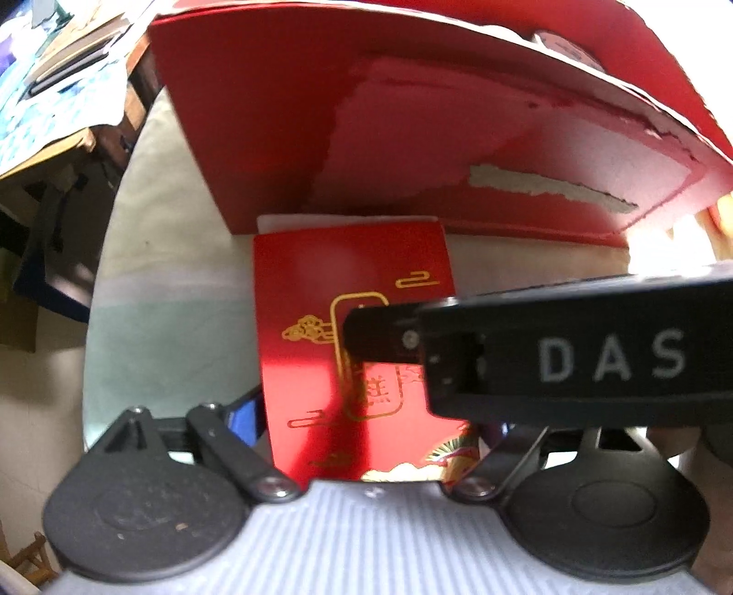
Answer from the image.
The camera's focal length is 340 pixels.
The estimated depth of the spot at (x=342, y=424) from the camera is 11.7 cm.
The actual distance between the spot at (x=543, y=79) and the spot at (x=268, y=185) is close to 12.5 cm.
Looking through the camera, the spot at (x=166, y=548) is about 3.5 cm away.
The direct distance between the spot at (x=383, y=493) and the spot at (x=342, y=424) works out to 6.0 cm.
From the lens, the spot at (x=453, y=162) is about 13.9 cm away.
